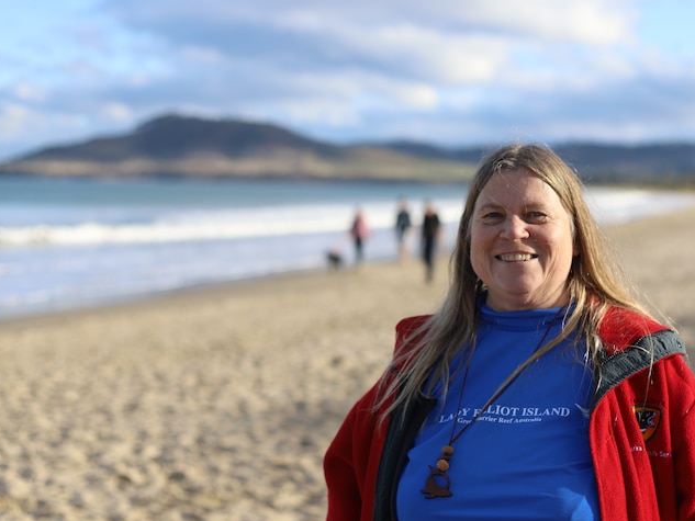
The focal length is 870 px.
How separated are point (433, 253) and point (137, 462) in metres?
12.3

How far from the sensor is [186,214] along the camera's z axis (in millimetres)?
52528

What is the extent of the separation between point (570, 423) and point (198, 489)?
4.21 m

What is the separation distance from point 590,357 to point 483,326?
340mm

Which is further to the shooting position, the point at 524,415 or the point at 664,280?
the point at 664,280

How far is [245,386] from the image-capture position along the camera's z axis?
8.80m

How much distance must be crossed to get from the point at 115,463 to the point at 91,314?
908 centimetres

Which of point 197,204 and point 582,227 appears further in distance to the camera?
point 197,204

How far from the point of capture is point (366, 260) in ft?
84.0

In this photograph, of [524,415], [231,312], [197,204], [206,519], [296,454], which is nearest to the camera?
[524,415]

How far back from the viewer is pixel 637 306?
2212mm

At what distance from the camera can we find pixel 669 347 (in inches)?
78.1

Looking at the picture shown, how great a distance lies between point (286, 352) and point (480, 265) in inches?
334

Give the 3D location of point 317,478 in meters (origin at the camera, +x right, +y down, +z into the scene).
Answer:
(-0.20, 1.50, 5.95)

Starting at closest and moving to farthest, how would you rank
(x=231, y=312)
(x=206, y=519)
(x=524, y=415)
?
(x=524, y=415) → (x=206, y=519) → (x=231, y=312)

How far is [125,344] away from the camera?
11.6m

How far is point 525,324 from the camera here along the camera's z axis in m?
2.20

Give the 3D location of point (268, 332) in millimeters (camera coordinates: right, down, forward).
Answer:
(-1119, 1030, 12366)

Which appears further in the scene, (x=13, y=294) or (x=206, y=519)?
(x=13, y=294)

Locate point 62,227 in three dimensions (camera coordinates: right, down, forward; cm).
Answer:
(-1181, -136, 3664)

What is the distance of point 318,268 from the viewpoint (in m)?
23.8

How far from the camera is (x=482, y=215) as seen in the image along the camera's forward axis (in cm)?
226

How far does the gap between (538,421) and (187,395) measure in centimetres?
684
